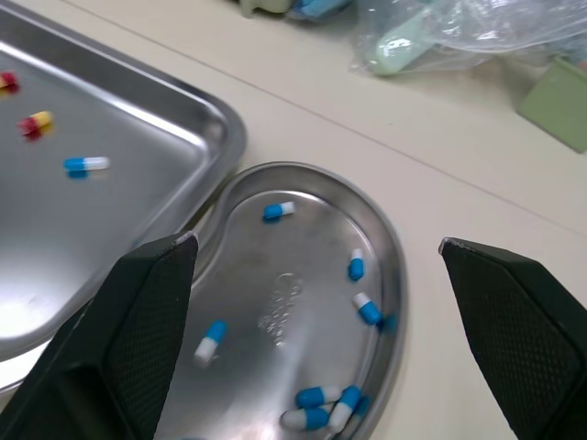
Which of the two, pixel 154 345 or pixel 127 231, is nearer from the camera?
pixel 154 345

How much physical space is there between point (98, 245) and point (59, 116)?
0.11 metres

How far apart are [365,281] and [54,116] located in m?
0.23

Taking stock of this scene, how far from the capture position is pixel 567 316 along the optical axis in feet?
0.20

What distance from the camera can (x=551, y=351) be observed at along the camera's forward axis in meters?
0.06

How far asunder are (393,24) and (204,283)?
337 millimetres

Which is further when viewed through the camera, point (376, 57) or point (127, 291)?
point (376, 57)

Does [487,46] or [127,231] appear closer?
[127,231]

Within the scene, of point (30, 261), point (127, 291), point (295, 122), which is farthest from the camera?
point (295, 122)

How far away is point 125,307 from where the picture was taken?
0.06 meters

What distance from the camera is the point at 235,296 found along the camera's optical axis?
0.621 ft

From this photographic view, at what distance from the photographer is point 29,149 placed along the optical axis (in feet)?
0.71

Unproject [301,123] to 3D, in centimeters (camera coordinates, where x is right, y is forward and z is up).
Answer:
(0.7, 30.3, 8.4)

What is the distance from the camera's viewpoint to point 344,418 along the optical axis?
0.510 feet

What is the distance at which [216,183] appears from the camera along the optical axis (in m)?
0.20

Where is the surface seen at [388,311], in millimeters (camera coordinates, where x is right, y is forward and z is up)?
(53, 197, -49)

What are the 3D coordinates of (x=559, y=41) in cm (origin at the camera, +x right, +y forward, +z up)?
(27.8, 36.4, 18.8)

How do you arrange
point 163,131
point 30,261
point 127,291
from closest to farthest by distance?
point 127,291 → point 30,261 → point 163,131

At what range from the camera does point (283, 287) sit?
8.00 inches

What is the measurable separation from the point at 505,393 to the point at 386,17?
0.40 meters

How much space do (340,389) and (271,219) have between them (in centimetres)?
10.5

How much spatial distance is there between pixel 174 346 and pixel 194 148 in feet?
0.64

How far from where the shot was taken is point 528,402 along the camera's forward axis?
6.7 cm
